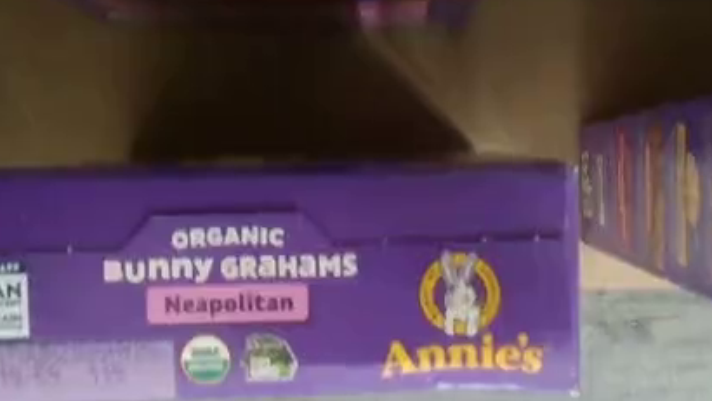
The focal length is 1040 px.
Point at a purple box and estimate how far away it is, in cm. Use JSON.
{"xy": [65, 287], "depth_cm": 20.4}
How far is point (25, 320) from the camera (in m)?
0.204
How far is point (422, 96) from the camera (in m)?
0.404
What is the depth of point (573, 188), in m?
0.204
